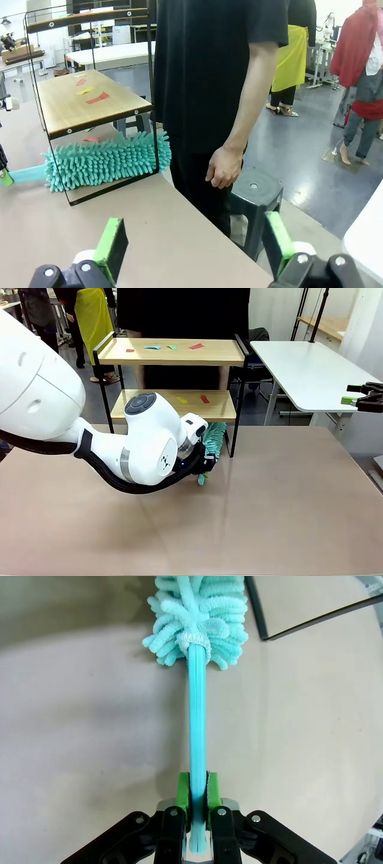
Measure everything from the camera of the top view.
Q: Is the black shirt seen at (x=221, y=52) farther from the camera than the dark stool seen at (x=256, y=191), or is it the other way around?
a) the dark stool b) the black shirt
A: a
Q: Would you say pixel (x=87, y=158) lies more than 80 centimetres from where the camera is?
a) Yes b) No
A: b
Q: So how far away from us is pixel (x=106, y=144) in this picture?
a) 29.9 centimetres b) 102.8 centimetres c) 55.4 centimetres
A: c
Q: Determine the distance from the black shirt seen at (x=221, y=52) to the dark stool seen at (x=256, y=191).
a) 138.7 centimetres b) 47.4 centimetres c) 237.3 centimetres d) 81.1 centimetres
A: d
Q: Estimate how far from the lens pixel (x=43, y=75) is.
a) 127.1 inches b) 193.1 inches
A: b
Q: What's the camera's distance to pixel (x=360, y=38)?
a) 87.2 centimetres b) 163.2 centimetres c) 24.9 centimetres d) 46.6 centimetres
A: b
